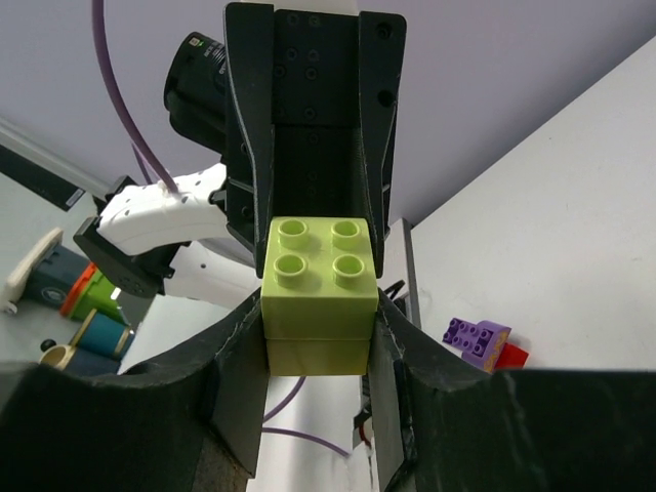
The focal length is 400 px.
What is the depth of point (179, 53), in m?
0.25
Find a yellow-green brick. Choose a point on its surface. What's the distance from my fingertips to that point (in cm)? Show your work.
Where the fingertips would meet: pixel (321, 293), depth ≈ 14.9 cm
Yellow-green brick: pixel (320, 291), depth ≈ 11.3 cm
Forward = object depth − fingertip depth = 11.3 − 14.9 = -3.6 cm
Right of the fingertips ≈ 0.1 cm
Down from the fingertips ≈ -0.5 cm
Distance = √(forward² + right² + down²) = √((-3.6)² + 0.1² + (-0.5)²) = 3.6 cm
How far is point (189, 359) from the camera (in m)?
0.08
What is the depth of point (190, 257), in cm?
49.2
